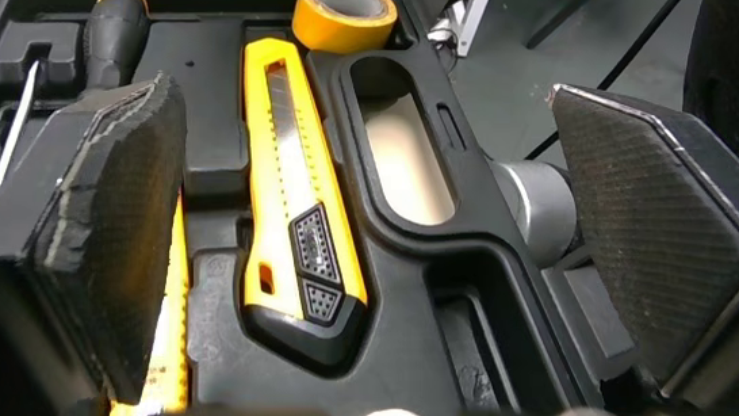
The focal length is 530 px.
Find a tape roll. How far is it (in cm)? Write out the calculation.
Location: (344, 15)
Opposite edges: (296, 8), (393, 24)
Apparent span = √((393 − 296)² + (24 − 8)²) = 98 px
Real span ≈ 4.3 cm
Distance = focal length × real span / apparent span = 530 × 4.3 / 98 = 23.3 cm
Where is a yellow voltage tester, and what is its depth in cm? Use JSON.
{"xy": [305, 293], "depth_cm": 15.7}
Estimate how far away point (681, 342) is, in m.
0.07
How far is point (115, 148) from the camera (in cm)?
6.4
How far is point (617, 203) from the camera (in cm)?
7.9
